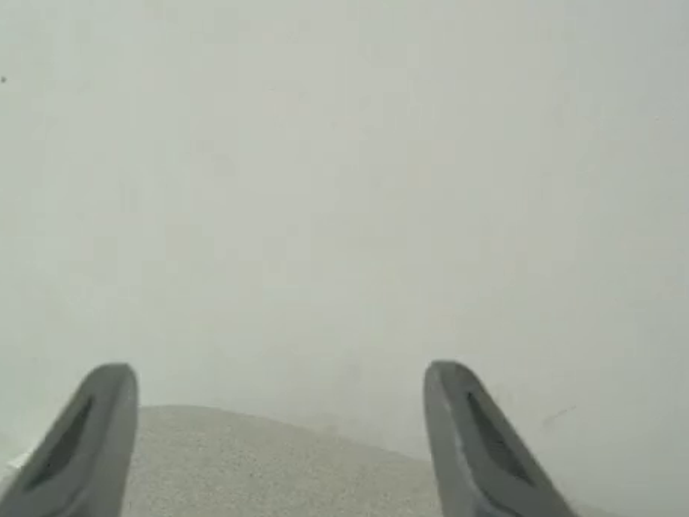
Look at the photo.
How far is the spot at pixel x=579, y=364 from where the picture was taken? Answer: ~23.4 in
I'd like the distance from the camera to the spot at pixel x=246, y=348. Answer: ~27.6 in
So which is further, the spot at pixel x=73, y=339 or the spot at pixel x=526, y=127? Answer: The spot at pixel x=73, y=339
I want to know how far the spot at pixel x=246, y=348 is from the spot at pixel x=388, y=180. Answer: ~8.7 in
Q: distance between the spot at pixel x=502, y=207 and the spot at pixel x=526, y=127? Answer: ~2.5 in
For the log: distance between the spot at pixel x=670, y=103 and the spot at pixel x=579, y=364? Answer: ~8.2 in
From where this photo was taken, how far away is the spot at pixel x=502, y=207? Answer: ~22.7 in
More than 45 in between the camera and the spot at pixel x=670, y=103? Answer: No
